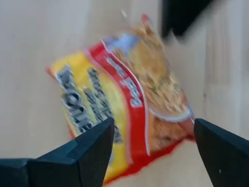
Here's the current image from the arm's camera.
**Question:** Which side of the fingers is the packet @ (125,93) on, and how far over? No need to be exact.
**Answer:** Left by 2 centimeters.

**Question:** Tell me the along-axis distance from the gripper's tips to the packet @ (125,93). No need to be exact.
**Answer:** ~5 centimeters.

